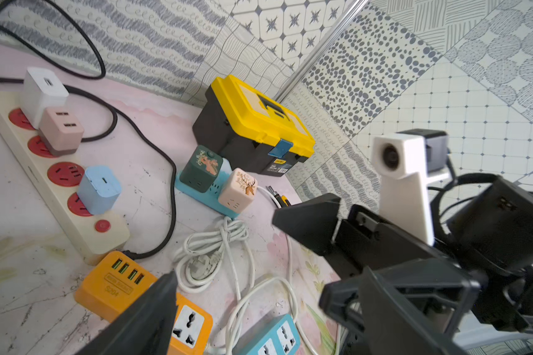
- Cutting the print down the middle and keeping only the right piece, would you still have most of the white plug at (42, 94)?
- No.
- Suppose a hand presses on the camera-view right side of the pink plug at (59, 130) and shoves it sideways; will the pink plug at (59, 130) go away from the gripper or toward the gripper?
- Away from the gripper.
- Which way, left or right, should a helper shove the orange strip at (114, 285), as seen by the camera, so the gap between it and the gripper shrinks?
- Right.
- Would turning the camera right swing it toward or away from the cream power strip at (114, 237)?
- Away from.
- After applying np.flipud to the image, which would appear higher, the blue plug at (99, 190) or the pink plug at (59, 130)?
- The blue plug.
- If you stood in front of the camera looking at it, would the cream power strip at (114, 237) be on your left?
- No.
